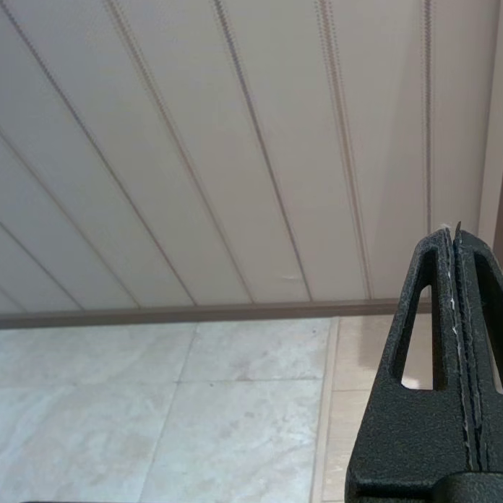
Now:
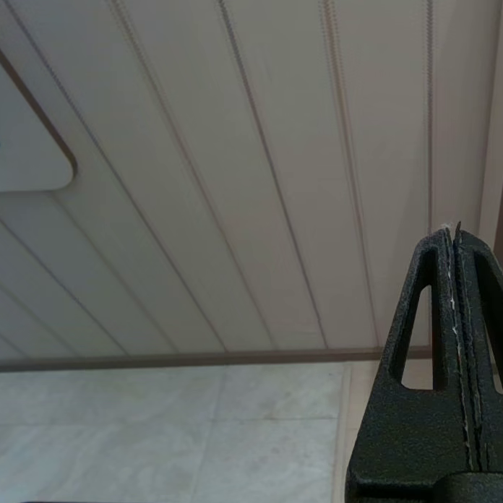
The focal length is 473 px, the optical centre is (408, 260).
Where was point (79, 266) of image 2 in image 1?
[7, 187]
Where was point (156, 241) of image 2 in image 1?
[96, 151]
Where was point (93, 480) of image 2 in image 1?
[36, 449]
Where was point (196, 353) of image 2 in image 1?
[160, 306]
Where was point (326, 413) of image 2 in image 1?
[309, 372]
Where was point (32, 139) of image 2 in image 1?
out of view
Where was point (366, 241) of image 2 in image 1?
[350, 150]
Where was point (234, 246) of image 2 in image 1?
[191, 158]
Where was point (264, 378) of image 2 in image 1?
[239, 335]
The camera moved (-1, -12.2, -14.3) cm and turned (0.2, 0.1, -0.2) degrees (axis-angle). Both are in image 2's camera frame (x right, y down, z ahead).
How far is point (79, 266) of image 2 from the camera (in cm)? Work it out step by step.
Same point in image 1: (7, 187)
Lens distortion: small
Without the rotation = (7, 187) rotated by (-0.2, -0.1, 0.2) degrees = (6, 187)
Disparity in y = 187 - 266 = -79 px
Pixels from centre = 187 - 260 = -73 px
Depth = (focal length * move down - pixels from centre * move ahead) / disparity = (473 * (-12.2) - (-73) * (-14.3)) / (-79) = (-5770.6 - 1043.9) / (-79) = -6814.5 / (-79) = 86.3 cm
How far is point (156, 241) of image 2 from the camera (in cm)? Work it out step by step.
Same point in image 1: (96, 151)
Lens distortion: small
Without the rotation = (96, 151) rotated by (-0.2, -0.1, 0.2) degrees = (95, 152)
Disparity in y = 152 - 241 = -89 px
Pixels from centre = 152 - 260 = -108 px
Depth = (focal length * move down - pixels from centre * move ahead) / disparity = (473 * (-12.2) - (-108) * (-14.3)) / (-89) = (-5770.6 - 1544.4) / (-89) = -7315 / (-89) = 82.2 cm
